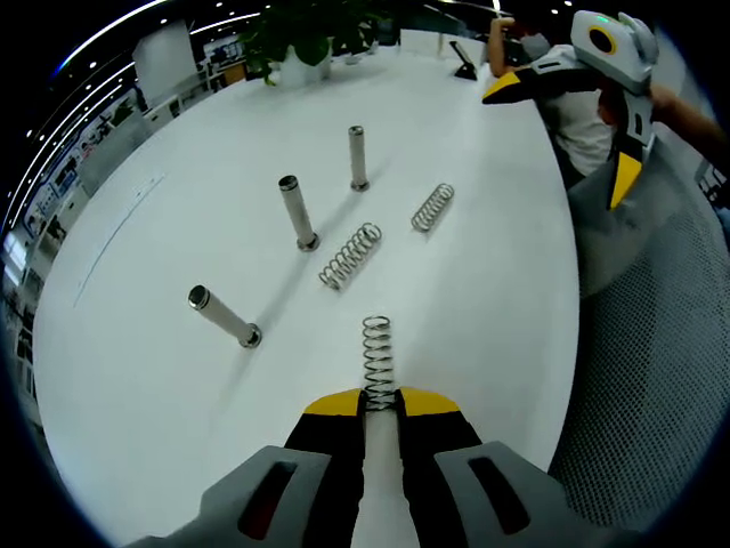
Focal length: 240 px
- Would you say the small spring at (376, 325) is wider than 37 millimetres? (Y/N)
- N.
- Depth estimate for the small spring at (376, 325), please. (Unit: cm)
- 14.5 centimetres.
